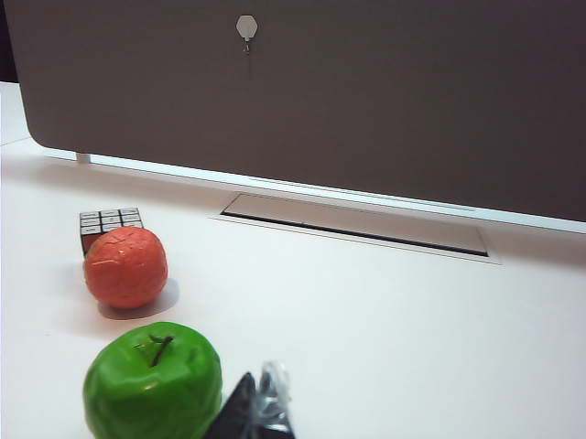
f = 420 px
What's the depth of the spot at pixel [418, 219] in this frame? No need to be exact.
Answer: The depth is 65 cm.
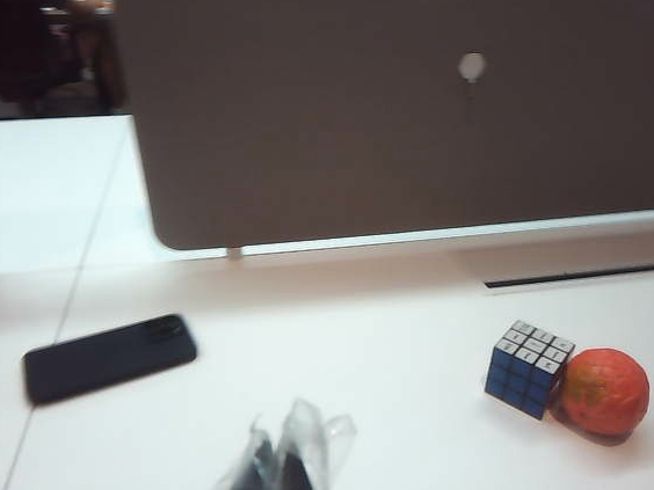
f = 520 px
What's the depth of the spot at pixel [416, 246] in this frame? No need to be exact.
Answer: The depth is 78 cm.
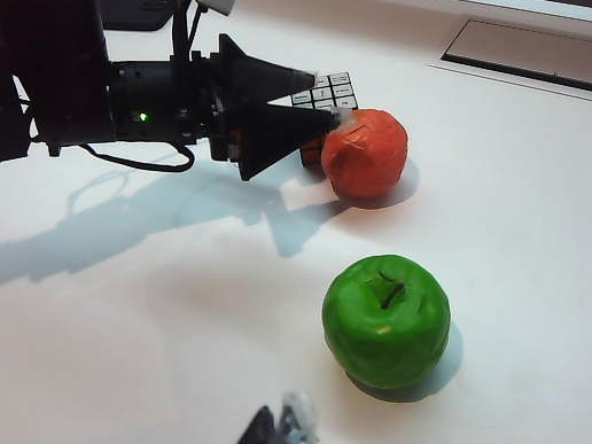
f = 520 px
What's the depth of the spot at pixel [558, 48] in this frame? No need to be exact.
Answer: The depth is 57 cm.
